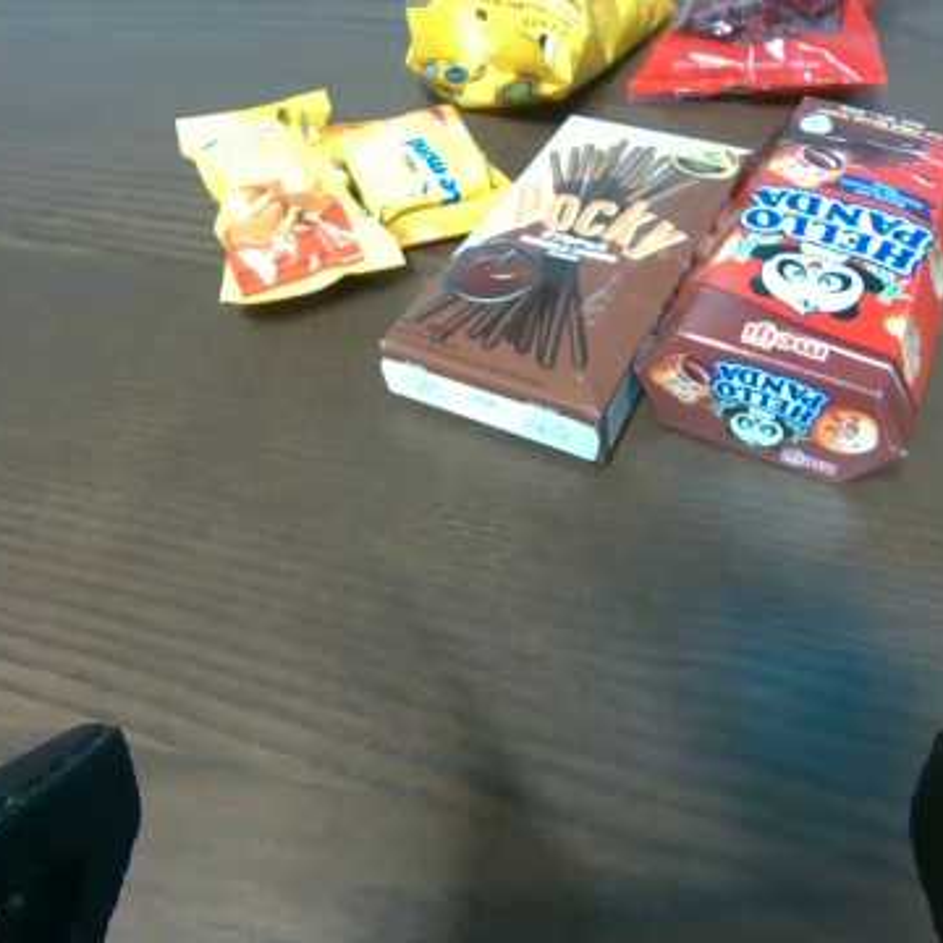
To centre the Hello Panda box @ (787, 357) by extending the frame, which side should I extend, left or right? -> right
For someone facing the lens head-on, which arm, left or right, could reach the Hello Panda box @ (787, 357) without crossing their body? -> left
